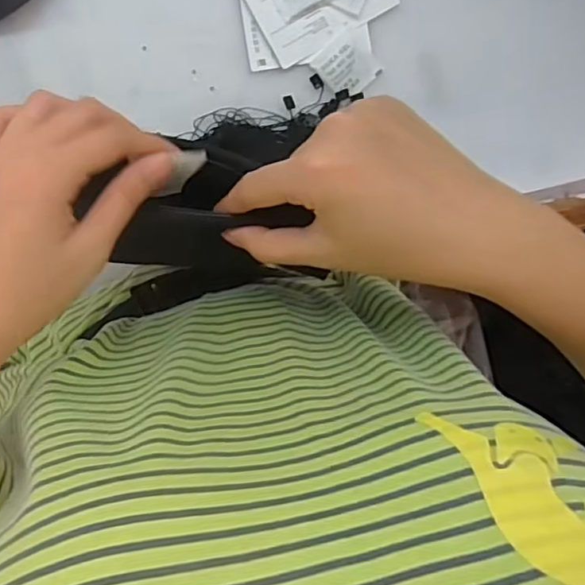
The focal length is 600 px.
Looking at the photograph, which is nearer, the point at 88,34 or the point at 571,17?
the point at 88,34

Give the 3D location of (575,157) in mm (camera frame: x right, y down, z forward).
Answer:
(208, -107, 505)

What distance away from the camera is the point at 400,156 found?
0.27 meters

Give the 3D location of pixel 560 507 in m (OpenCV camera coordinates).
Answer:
(0.080, 0.066, 0.219)

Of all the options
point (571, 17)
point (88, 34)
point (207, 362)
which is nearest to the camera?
point (207, 362)

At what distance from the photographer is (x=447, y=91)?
1.565 ft

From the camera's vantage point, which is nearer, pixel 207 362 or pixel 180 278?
pixel 207 362

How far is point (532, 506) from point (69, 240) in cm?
19.1

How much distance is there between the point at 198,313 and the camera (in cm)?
33.9

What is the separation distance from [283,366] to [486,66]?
0.31 meters

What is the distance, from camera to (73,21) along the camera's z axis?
38.2 cm

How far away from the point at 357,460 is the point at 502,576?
5.4 centimetres

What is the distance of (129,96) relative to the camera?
404mm

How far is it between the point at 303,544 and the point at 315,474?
0.088ft

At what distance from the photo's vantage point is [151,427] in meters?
0.24

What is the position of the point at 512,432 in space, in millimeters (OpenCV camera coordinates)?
(74, 48, 241)

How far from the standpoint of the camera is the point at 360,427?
248 millimetres

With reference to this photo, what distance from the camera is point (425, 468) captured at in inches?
8.99

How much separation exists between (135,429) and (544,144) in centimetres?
39.7

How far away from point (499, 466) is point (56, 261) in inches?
7.10

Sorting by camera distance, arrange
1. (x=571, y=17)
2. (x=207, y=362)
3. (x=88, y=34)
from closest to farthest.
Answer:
1. (x=207, y=362)
2. (x=88, y=34)
3. (x=571, y=17)

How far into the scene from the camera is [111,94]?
0.40m

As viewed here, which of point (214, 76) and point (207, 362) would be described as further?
point (214, 76)
